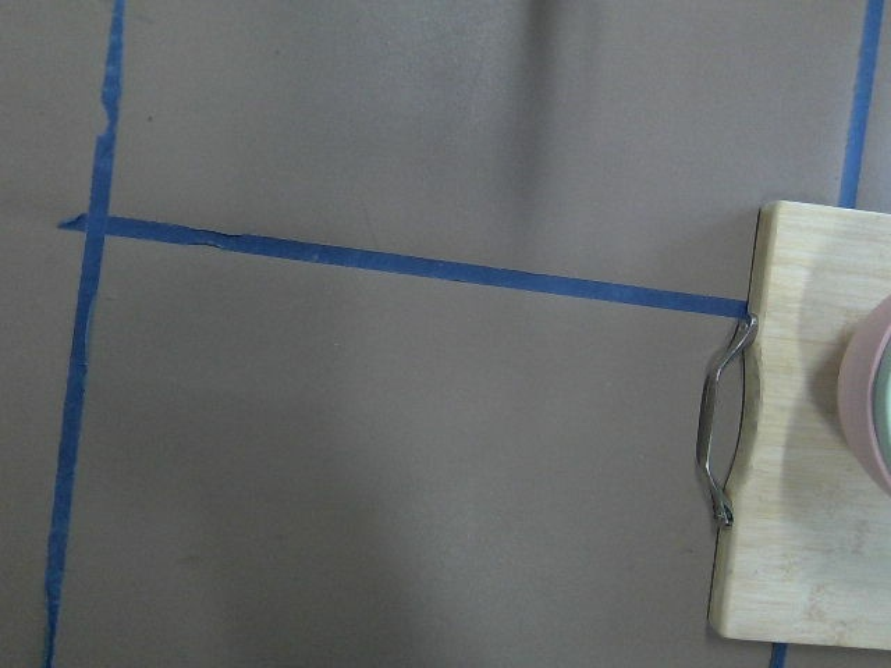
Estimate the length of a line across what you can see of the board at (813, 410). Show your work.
Real size ≈ 23.6 cm
Edges: (799, 641), (827, 208)
Apparent size = sqrt((827 - 799)^2 + (641 - 208)^2) = 434 px
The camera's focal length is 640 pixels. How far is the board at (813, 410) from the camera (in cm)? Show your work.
Distance = focal length * real size / apparent size = 640 * 23.6 / 434 = 34.8 cm
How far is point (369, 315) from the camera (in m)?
0.344
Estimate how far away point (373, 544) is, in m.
0.349
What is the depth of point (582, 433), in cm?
35.4
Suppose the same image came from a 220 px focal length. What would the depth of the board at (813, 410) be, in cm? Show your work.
Distance = focal length * real size / apparent size = 220 * 23.6 / 434 = 12.0 cm
